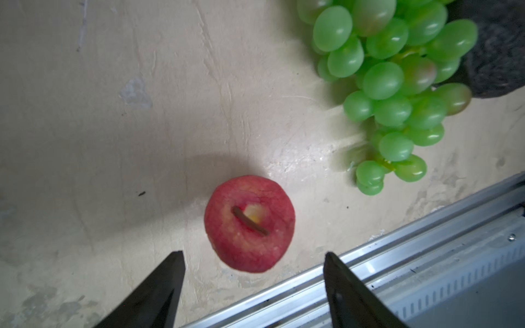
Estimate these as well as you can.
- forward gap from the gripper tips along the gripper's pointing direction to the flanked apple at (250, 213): 2 centimetres
